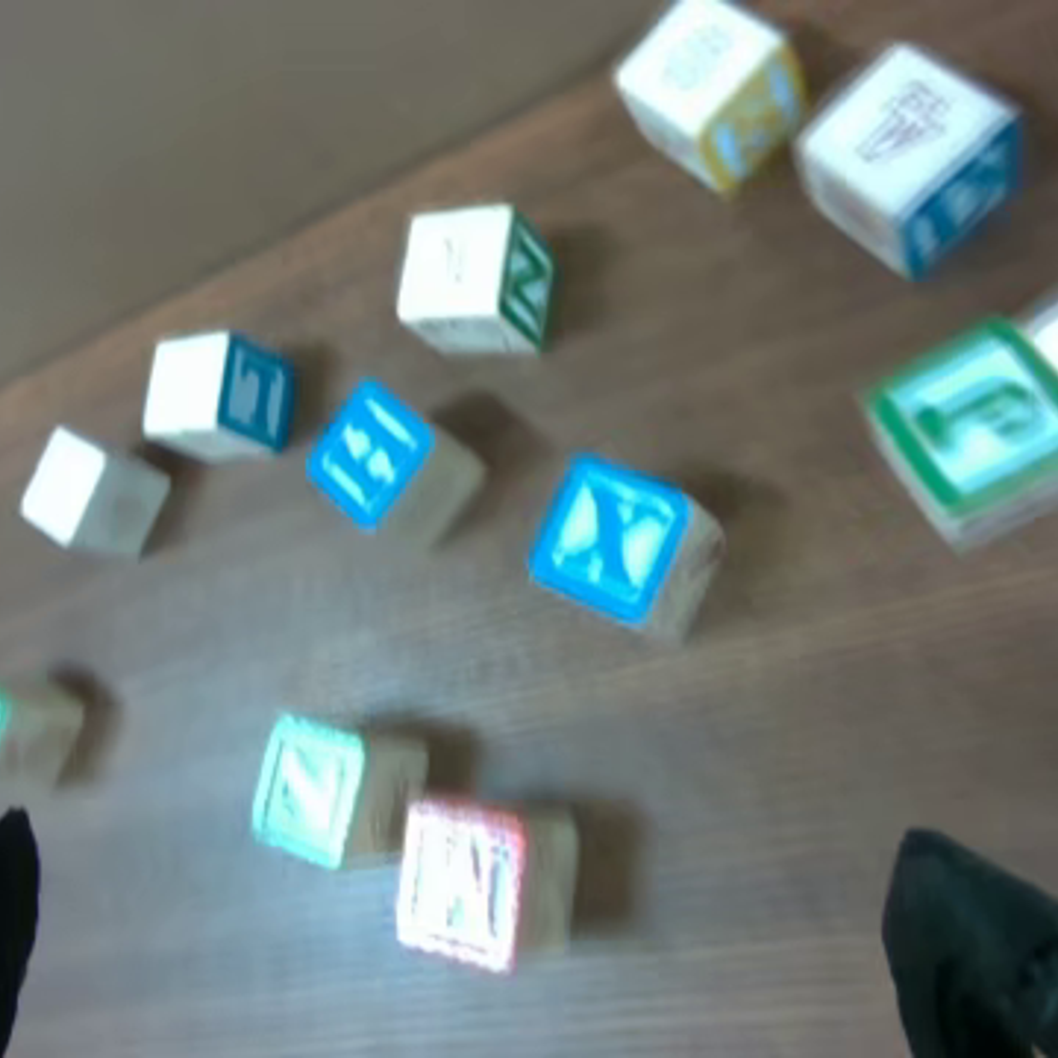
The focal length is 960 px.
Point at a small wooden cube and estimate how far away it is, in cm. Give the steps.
Location: (342, 777)
Opposite edges: (324, 864), (351, 731)
Span in pixels = √((351 − 324)² + (864 − 731)²) = 136 px
Real span ≈ 3.1 cm
Depth = focal length × real span ÷ span in pixels = 960 × 3.1 ÷ 136 = 21.9 cm
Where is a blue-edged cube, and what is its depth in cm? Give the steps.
Location: (630, 545)
Opposite edges: (549, 509), (709, 584)
Span in pixels = √((709 − 549)² + (584 − 509)²) = 177 px
Real span ≈ 4.1 cm
Depth = focal length × real span ÷ span in pixels = 960 × 4.1 ÷ 177 = 22.2 cm
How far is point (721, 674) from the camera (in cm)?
22.1
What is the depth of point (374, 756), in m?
0.23
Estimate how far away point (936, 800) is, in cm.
19.4
